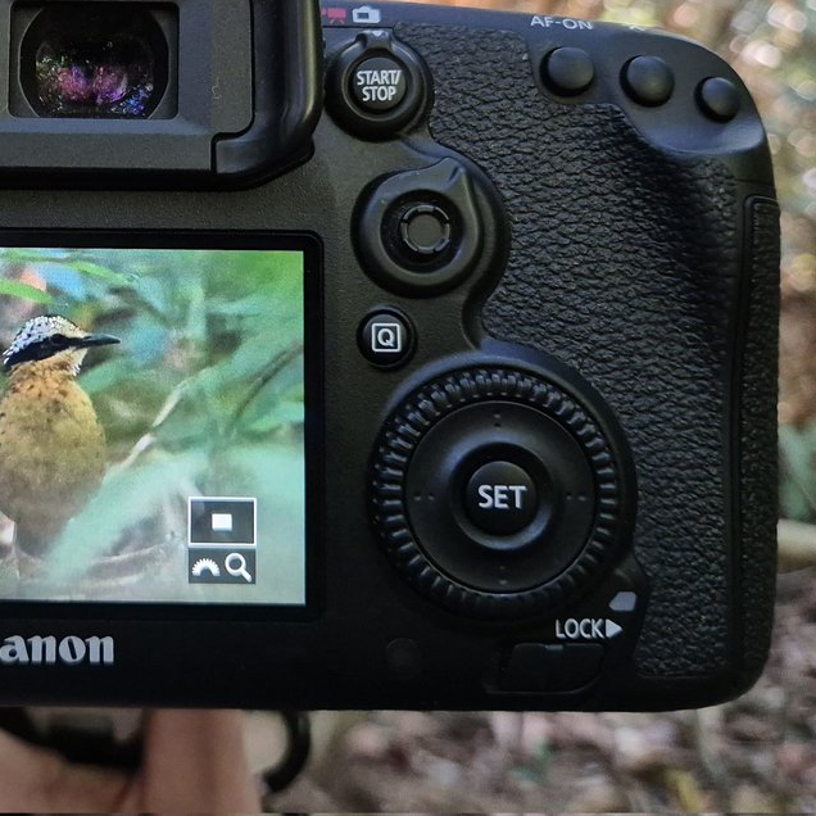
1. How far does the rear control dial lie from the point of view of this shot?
Around 0.209 m
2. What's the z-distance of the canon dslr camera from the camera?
Around 0.209 m
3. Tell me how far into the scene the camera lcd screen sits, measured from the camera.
Around 0.208 m
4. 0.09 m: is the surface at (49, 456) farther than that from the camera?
Yes
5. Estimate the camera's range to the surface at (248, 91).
Around 0.212 m
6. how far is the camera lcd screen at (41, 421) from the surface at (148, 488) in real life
Around 0.016 m
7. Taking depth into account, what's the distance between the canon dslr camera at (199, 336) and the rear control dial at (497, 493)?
Around 0.042 m
